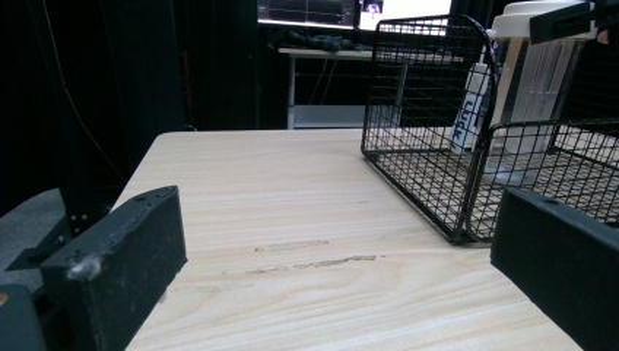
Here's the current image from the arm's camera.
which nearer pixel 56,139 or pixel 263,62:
pixel 56,139
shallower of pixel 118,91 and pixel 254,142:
pixel 254,142
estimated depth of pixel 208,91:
1.74 metres
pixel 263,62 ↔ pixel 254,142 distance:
1.36 metres
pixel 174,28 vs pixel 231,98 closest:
pixel 174,28
